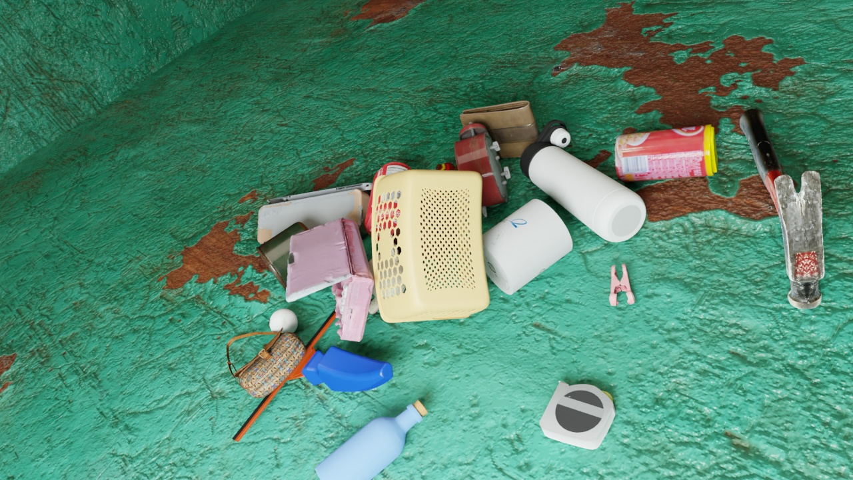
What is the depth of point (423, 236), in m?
0.697
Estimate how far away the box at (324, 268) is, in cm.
82.6
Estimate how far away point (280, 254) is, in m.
0.941
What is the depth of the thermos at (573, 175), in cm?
84.5
